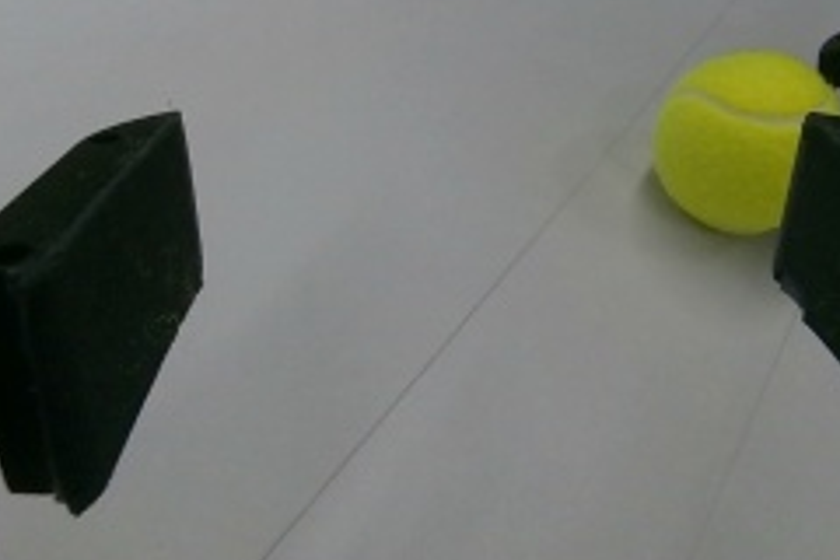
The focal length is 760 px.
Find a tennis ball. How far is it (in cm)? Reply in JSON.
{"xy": [743, 99], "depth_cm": 25.5}
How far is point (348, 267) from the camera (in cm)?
24.9
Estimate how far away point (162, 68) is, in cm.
28.9
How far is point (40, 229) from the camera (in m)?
0.074
